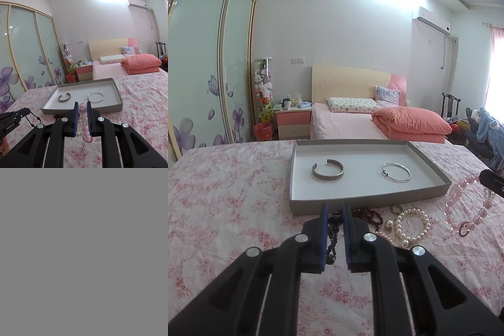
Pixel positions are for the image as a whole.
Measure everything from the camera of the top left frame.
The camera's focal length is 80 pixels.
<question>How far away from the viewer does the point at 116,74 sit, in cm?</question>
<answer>125.0 centimeters</answer>
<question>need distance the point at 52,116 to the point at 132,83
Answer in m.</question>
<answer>0.421 meters</answer>
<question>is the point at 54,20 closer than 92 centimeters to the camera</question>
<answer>Nope</answer>
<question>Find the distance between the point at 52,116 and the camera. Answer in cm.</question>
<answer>29.6 centimeters</answer>
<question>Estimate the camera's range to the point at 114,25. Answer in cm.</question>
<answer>172.9 centimeters</answer>
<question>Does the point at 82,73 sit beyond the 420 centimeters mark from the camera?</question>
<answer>Nope</answer>
